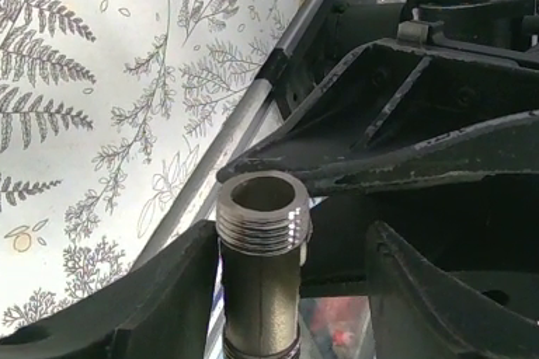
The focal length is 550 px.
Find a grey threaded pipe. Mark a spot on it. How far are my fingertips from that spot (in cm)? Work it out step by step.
Where the fingertips would meet: at (288, 229), depth ≈ 14.9 cm
Grey threaded pipe: at (263, 216), depth ≈ 11.4 cm
Ahead = object depth - fingertip depth = 11.4 - 14.9 = -3.5 cm
Right of the fingertips ≈ -0.4 cm
Down from the fingertips ≈ -0.7 cm
Straight-line distance = √(ahead² + right² + down²) = √((-3.5)² + (-0.4)² + (-0.7)²) = 3.6 cm
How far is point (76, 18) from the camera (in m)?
0.22
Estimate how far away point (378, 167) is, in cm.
13.8
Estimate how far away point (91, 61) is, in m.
0.23
